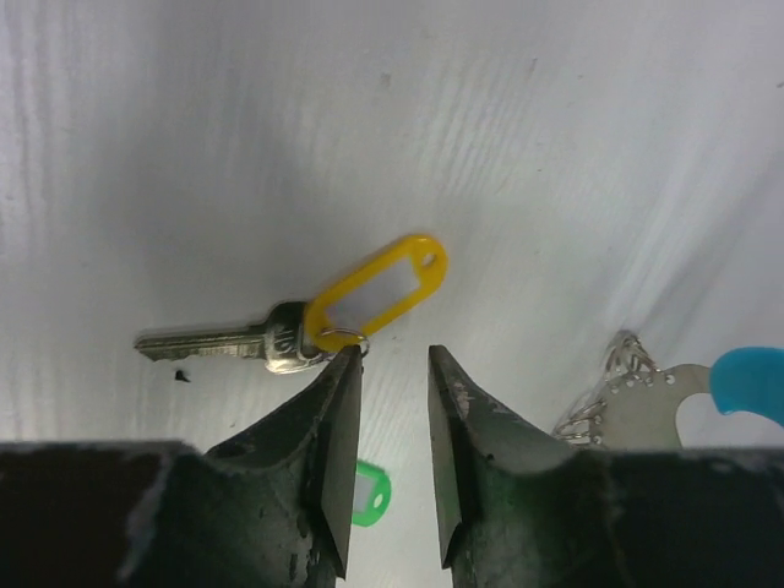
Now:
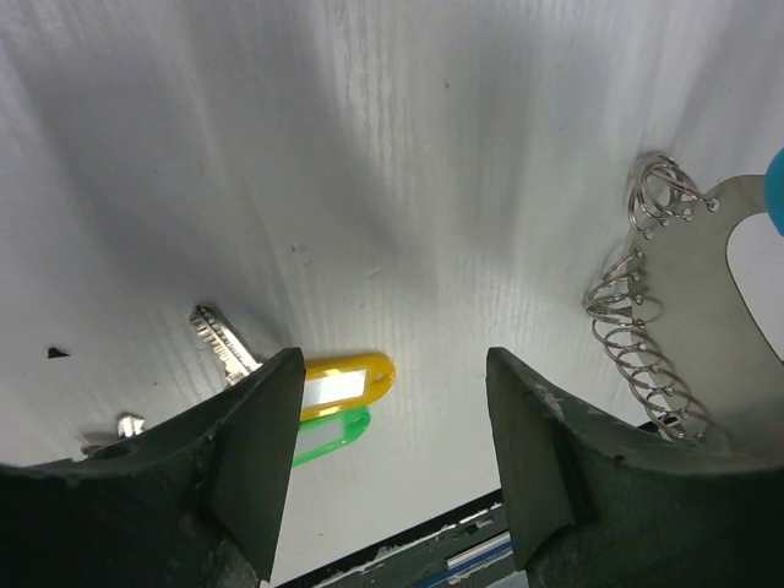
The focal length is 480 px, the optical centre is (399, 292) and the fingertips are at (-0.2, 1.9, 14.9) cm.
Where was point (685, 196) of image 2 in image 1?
[644, 368]
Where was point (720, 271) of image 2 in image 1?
[669, 430]
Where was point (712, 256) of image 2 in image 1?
[663, 417]
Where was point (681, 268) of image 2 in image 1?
[637, 421]
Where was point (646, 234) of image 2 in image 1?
[612, 389]
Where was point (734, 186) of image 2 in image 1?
[687, 370]
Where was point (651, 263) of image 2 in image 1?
[611, 413]
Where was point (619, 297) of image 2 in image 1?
[580, 435]
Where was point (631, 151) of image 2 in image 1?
[616, 327]
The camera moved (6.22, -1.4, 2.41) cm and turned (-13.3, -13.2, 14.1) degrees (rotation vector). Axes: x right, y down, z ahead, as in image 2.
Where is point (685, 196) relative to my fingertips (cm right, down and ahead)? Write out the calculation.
Match in image 1: (644, 368)
Lens distortion: small
Corrected for the turn = (644, 368) rotated by (13.3, 13.2, -14.1) degrees = (805, 172)
Parallax in x = 805 - 685 = 120 px
Pixels from centre = 805 - 399 = 406 px
Depth = (focal length × move right - pixels from centre × move ahead) / parallax = (480 × 6.22 - 406 × 2.41) / 120 = (2985.6 - 978.46) / 120 = 2007.14 / 120 = 16.7 cm
Right of the camera = (x - centre x) × depth / focal length = (685 - 399) × 16.7 / 480 = 10.0 cm
Down from the camera = (y - centre y) × depth / focal length = (196 - 292) × 16.7 / 480 = -3.3 cm
Offset = (right, down, depth) - fingertips = (10.0, -3.3, 16.7) - (-0.2, 1.9, 14.9) = (10.2, -5.2, 1.8) cm
Would closing now pinch that exact spot? no
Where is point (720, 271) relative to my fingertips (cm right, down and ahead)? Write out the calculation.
Match in image 1: (669, 430)
Lens distortion: small
Corrected for the turn = (669, 430) rotated by (13.3, 13.2, -14.1) degrees = (846, 235)
Parallax in x = 846 - 720 = 126 px
Pixels from centre = 846 - 399 = 447 px
Depth = (focal length × move right - pixels from centre × move ahead) / parallax = (480 × 6.22 - 447 × 2.41) / 126 = (2985.6 - 1077.27) / 126 = 1908.33 / 126 = 15.1 cm
Right of the camera = (x - centre x) × depth / focal length = (720 - 399) × 15.1 / 480 = 10.1 cm
Down from the camera = (y - centre y) × depth / focal length = (271 - 292) × 15.1 / 480 = -0.7 cm
Offset = (right, down, depth) - fingertips = (10.1, -0.7, 15.1) - (-0.2, 1.9, 14.9) = (10.3, -2.6, 0.2) cm
Would closing now pinch that exact spot? no
